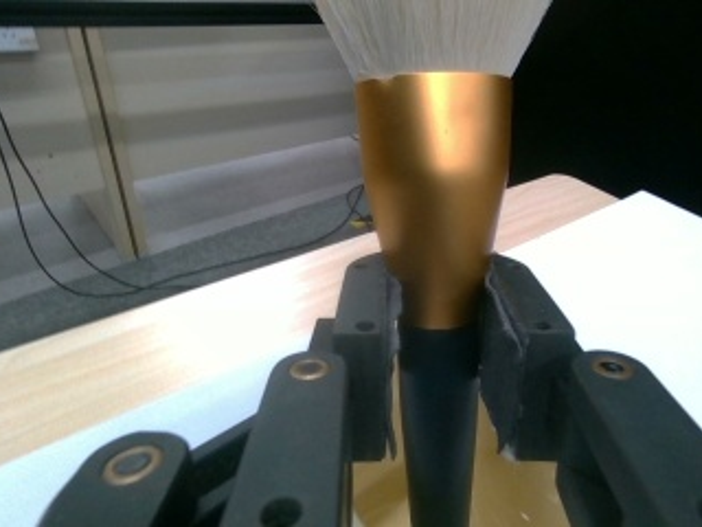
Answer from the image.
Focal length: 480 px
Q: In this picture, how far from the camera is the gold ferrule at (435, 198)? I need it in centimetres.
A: 7.4 centimetres
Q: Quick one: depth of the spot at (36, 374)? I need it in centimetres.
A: 28.7 centimetres
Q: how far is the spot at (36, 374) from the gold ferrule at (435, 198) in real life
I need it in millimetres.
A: 297 millimetres
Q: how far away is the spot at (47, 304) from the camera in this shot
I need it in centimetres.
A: 124.5 centimetres
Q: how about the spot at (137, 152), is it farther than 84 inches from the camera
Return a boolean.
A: False
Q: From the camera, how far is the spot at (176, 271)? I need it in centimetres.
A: 140.2 centimetres
